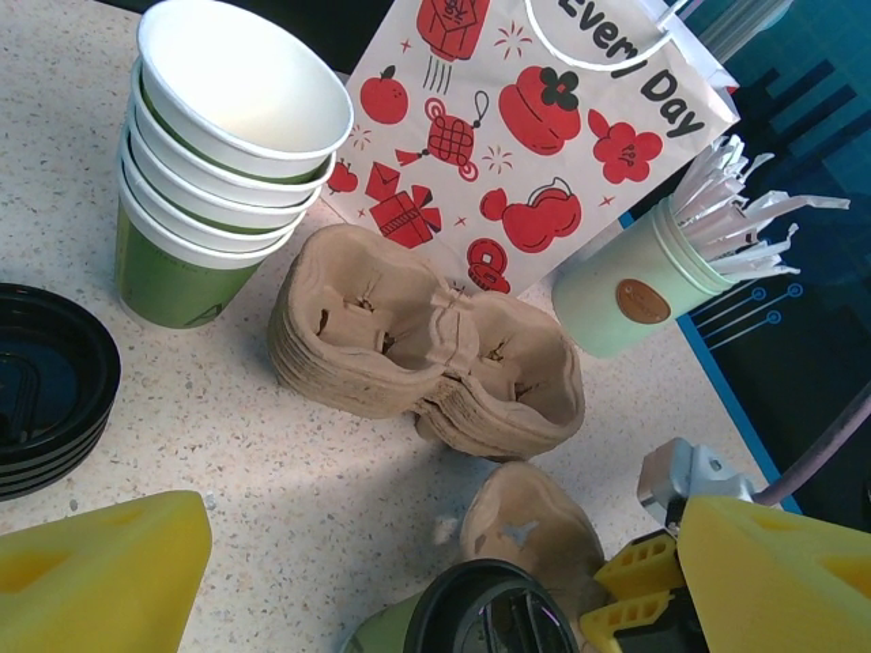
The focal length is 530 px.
Which direction, left or right, do you sweep the brown pulp cup carrier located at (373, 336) to get it closer to the gripper, as the camera sees it?
right
When a scanner sweeps this picture from top to bottom, does it reach the brown pulp cup carrier earlier than the lid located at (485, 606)?
yes
To tap the brown pulp cup carrier on the edge nearest to the gripper, which edge should the gripper aim for, right or left as seen by the camera?
right
